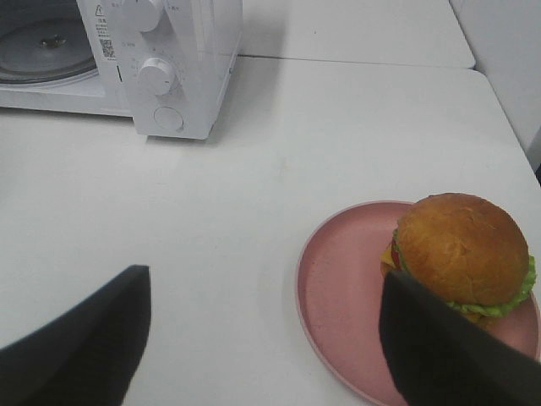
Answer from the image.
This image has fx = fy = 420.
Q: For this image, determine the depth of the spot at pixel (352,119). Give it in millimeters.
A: 569 mm
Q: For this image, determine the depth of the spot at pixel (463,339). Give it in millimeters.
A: 85 mm
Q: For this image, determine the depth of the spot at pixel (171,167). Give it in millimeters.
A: 508 mm
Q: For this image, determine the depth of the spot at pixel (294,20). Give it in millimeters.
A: 773 mm
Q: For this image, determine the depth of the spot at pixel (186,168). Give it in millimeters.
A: 505 mm
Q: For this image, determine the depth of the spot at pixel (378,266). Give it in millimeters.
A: 392 mm
